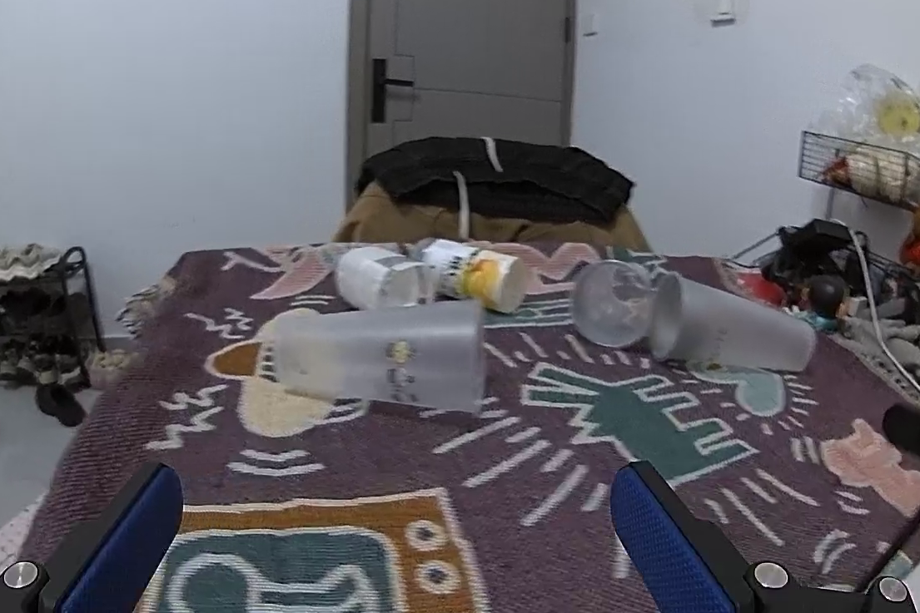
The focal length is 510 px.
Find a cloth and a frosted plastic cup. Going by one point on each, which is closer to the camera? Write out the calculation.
Cloth: at (557, 185), depth ≈ 86.7 cm
Frosted plastic cup: at (395, 353), depth ≈ 34.9 cm
Compare the depths: 34.9 < 86.7
Answer: frosted plastic cup
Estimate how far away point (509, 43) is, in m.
1.751
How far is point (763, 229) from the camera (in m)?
1.009
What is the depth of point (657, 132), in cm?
138.5
